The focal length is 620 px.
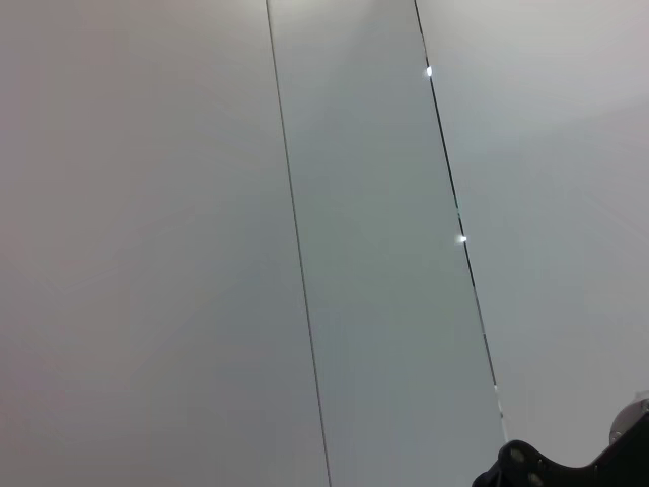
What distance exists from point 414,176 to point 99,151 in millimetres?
491

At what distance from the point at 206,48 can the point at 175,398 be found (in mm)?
351

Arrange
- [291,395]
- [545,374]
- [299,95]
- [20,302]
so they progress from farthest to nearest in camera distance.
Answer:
1. [545,374]
2. [299,95]
3. [291,395]
4. [20,302]

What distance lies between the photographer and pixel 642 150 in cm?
78.8

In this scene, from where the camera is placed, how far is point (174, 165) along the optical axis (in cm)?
55.3

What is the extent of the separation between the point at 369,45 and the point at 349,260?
344 millimetres

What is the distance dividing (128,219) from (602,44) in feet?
2.15

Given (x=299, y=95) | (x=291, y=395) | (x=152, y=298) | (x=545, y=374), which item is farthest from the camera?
(x=545, y=374)

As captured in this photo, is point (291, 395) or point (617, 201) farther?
point (617, 201)

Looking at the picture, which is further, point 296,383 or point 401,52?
point 401,52

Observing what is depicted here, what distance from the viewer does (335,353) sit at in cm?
65.4

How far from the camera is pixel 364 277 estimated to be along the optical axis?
0.73m

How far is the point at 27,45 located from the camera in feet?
1.55

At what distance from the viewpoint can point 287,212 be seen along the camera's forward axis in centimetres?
65.5

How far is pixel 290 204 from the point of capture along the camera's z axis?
66.2 centimetres

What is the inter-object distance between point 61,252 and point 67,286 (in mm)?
25

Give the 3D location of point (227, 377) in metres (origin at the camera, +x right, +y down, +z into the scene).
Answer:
(-0.078, 0.114, 0.533)

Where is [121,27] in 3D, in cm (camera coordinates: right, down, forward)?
(-17.4, -19.3, 55.2)

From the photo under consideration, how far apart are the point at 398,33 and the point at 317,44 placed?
0.21 m

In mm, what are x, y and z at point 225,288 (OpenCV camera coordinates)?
(-83, 39, 558)

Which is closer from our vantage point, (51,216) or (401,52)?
(51,216)

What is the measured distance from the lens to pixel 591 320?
82.8 centimetres

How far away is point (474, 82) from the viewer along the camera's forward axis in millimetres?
931
